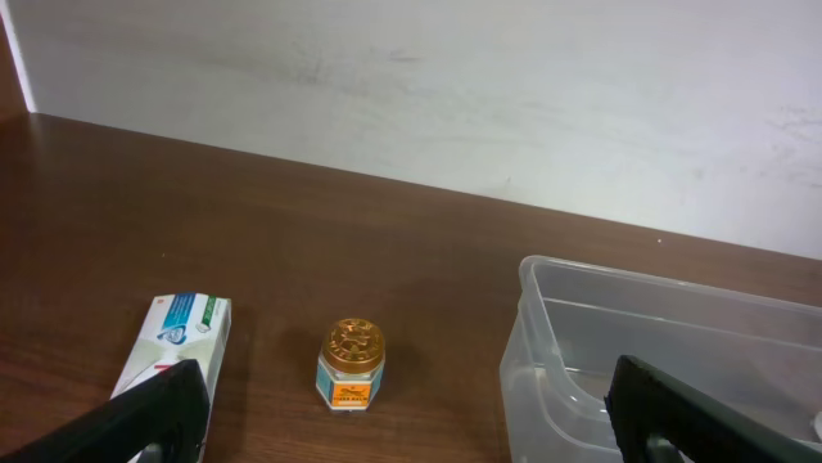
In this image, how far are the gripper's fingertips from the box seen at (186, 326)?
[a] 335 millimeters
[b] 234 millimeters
b

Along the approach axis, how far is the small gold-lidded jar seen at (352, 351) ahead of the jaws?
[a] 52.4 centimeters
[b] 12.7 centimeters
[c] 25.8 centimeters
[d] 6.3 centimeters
b

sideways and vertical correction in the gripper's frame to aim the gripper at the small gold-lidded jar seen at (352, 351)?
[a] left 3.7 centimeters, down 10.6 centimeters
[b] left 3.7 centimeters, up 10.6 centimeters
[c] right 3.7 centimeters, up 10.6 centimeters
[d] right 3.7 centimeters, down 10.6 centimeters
a

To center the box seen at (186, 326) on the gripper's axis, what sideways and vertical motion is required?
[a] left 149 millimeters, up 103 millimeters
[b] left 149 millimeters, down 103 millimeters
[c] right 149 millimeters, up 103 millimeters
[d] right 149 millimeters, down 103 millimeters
b

